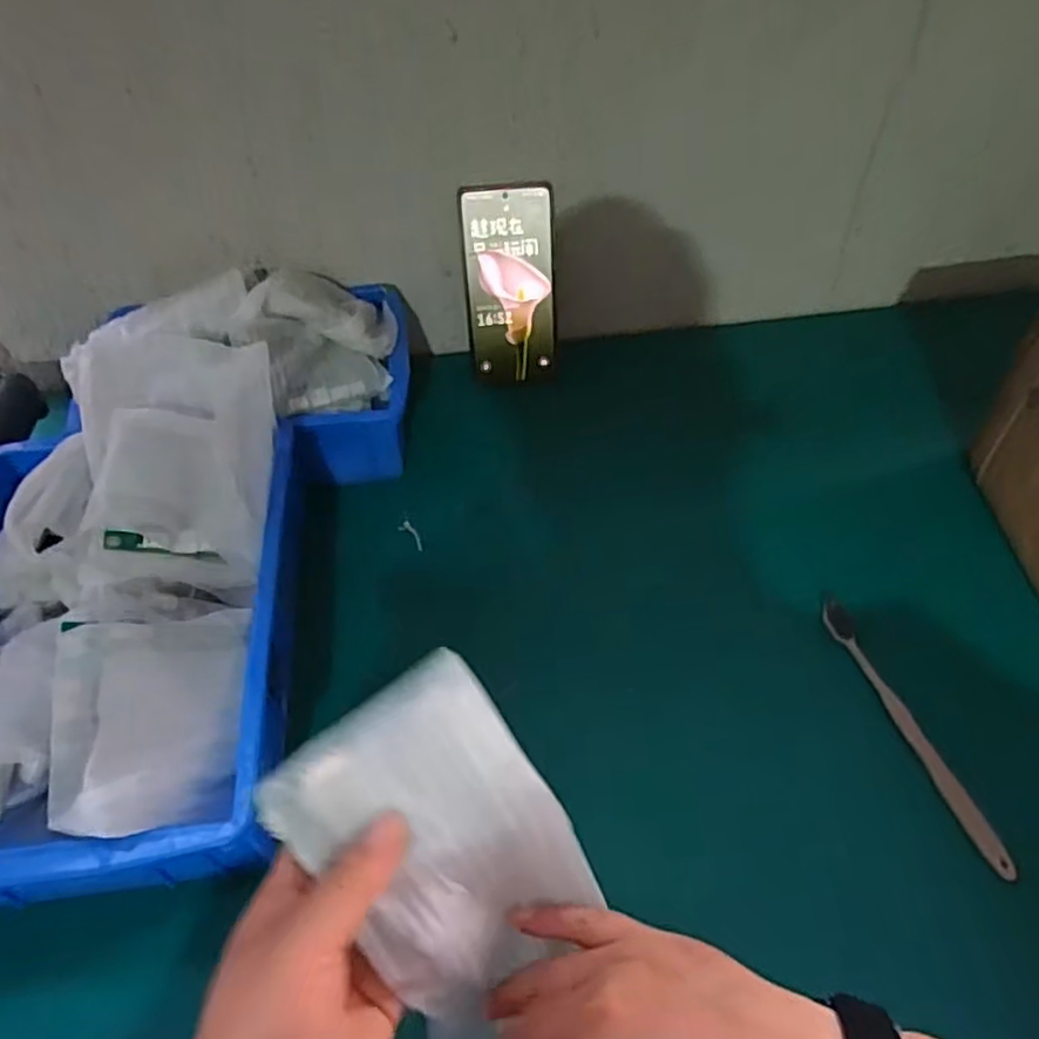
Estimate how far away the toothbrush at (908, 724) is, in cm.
44.5
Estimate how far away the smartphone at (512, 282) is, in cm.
62.6
